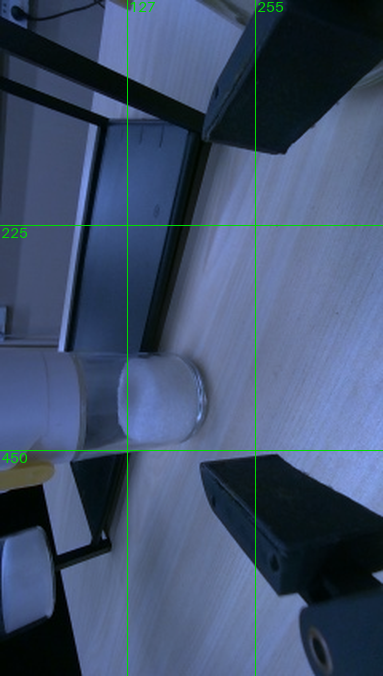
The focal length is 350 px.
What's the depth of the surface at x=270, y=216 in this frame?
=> 7.0 in
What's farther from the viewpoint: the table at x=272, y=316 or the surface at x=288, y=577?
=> the table at x=272, y=316
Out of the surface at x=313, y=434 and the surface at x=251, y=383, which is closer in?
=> the surface at x=313, y=434
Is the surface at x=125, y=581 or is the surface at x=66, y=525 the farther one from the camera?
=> the surface at x=66, y=525
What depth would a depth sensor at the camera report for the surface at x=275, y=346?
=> 6.8 in
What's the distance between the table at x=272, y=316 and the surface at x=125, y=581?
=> 11.7 in
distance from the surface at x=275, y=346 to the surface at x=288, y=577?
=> 4.9 in
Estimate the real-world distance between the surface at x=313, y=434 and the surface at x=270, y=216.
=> 4.3 in
